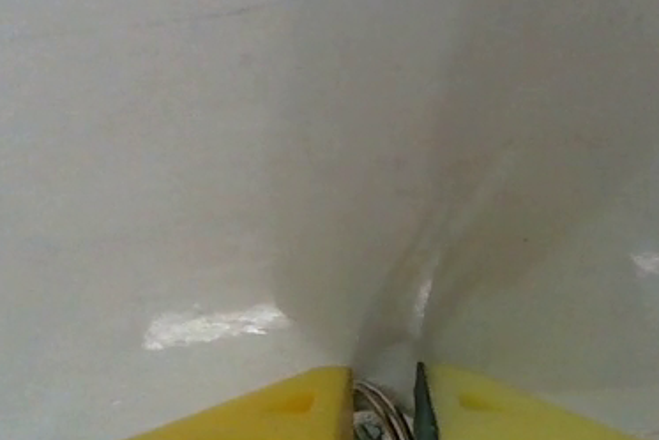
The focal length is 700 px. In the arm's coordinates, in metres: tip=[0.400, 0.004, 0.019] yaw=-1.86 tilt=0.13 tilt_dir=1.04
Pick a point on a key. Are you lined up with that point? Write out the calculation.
Key: pixel (378, 437)
Going straight down, the gripper lands at: (390, 386)
Gap right in the image ≈ -0.001 m
Gap up in the image ≈ -0.010 m
Image right, in the arm's axes = (cos(yaw), sin(yaw)) = (cos(-1.86), sin(-1.86)) = (-0.285, -0.958)
Image up, in the arm's axes = (-sin(yaw), cos(yaw)) = (0.958, -0.285)
Move = gap right · image right + gap up · image up = -0.001 · (-0.285, -0.958) + (-0.010) · (0.958, -0.285) = (-0.009, 0.004) m
Target = tip + move = (0.400, 0.004) + (-0.009, 0.004) = (0.391, 0.008) m
Length of the move = √((-0.009)² + 0.004²) = 0.010 m
Lined up (within 0.02 m)? 0.010 < 0.02, so yes
